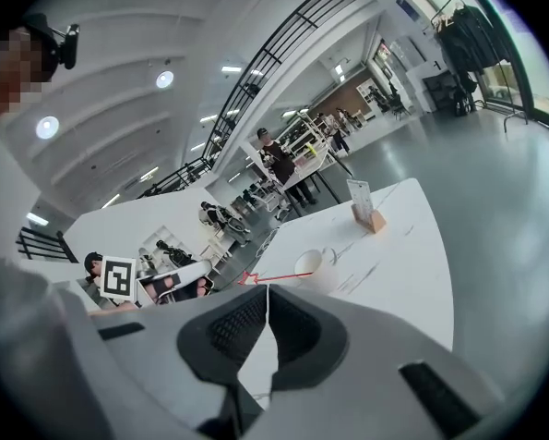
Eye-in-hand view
**What distance is there between pixel x=181, y=289 and pixel x=314, y=198 (inches)? No need to be exact. Answer in a sentence.**
From pixel x=181, y=289 to pixel x=314, y=198 it is 111 inches.

**Which of pixel x=283, y=234 and pixel x=174, y=120 is at the front, depth-wise? Answer in a sentence.**
Weighing pixel x=283, y=234 against pixel x=174, y=120 for camera distance, the nearer is pixel x=283, y=234.

**Tell me the distance from the camera to pixel x=314, y=198. [inches] No need to be exact. Answer in a sentence.**
Pixel x=314, y=198 sits 110 inches from the camera.

**Pixel x=278, y=266 from pixel x=283, y=234, distance (inches)? No need to be exact. Answer in a sentence.**
The actual distance between pixel x=278, y=266 and pixel x=283, y=234 is close to 9 inches.

**What's the extra depth of pixel x=215, y=215 beyond pixel x=305, y=247 (inches)? No need to be exact. Answer in a sentence.**
How much farther pixel x=215, y=215 is than pixel x=305, y=247 from the camera: 104 inches.

**What distance is there between pixel x=174, y=120 and pixel x=215, y=215 (inches)? No need to be exact. Answer in a sentence.**
The straight-line distance between pixel x=174, y=120 and pixel x=215, y=215 is 219 inches.

**depth check: pixel x=181, y=289 vs pixel x=278, y=266, which is farther
Answer in a sentence.**
Of pixel x=181, y=289 and pixel x=278, y=266, the camera is farther from pixel x=278, y=266.

